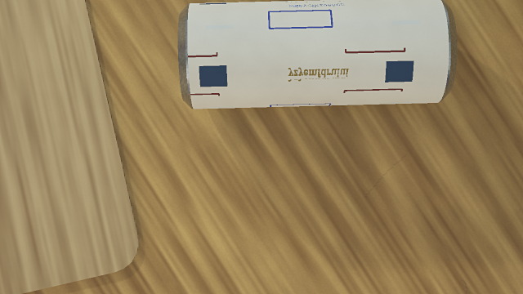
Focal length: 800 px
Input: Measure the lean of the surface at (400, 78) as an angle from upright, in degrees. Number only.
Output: 51
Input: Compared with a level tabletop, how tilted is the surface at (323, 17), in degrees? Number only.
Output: 32
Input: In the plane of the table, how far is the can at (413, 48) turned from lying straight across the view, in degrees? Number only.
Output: 1
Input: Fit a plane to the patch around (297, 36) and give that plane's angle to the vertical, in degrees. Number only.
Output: 80
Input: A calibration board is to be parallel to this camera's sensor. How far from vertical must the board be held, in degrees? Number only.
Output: 88
